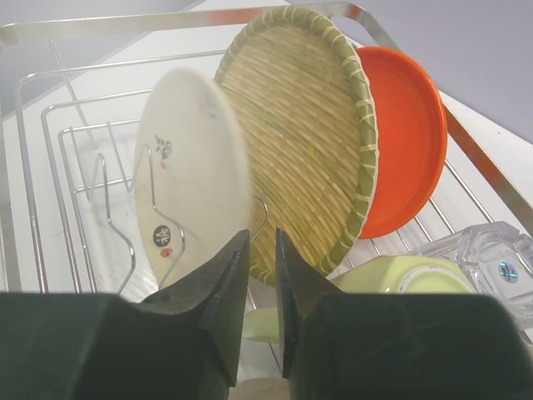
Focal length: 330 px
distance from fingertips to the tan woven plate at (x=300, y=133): 0.081 m
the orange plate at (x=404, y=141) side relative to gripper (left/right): right
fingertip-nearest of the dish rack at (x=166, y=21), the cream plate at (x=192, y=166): the cream plate
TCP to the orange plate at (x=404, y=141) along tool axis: 0.105 m
